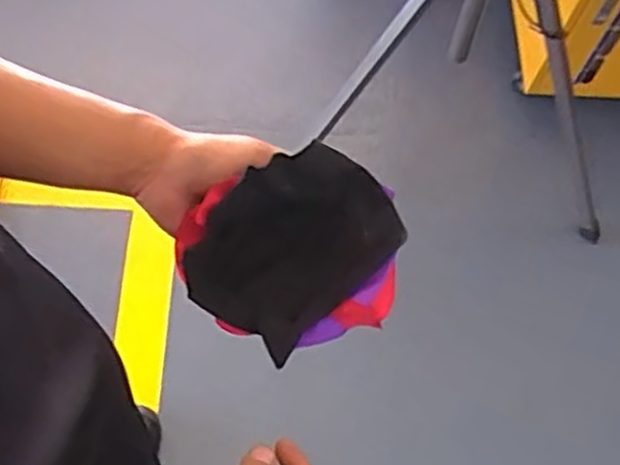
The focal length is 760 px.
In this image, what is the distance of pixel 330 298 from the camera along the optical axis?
0.560m

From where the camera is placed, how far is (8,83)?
1.628ft

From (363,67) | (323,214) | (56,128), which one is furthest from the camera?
(363,67)

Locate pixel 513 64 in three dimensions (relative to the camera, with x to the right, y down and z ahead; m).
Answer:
(0.463, -0.382, 1.758)

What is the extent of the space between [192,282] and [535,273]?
1376 mm

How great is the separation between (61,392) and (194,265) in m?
0.218

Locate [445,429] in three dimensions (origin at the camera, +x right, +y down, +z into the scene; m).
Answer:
(0.310, 0.452, 1.767)

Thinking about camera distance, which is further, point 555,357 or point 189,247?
point 555,357

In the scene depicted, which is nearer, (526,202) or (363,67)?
(363,67)

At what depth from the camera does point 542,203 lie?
1.709m

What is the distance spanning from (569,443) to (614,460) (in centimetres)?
9.5

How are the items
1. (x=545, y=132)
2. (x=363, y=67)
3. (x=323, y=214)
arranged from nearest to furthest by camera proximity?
(x=323, y=214) < (x=363, y=67) < (x=545, y=132)

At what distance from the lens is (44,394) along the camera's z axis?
0.352 metres

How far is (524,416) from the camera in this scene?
1.734m

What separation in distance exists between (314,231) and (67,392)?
0.241m

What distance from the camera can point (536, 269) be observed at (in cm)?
180.2

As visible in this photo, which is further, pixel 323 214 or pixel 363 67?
pixel 363 67

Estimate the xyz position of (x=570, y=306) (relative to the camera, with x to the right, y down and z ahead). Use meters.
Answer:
(0.593, 0.168, 1.763)

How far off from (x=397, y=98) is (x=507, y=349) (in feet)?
2.068

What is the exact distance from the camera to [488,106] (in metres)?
1.698

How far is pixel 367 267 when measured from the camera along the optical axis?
0.557 metres

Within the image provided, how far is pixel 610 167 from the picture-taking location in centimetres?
176.4

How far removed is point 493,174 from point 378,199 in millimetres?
1240
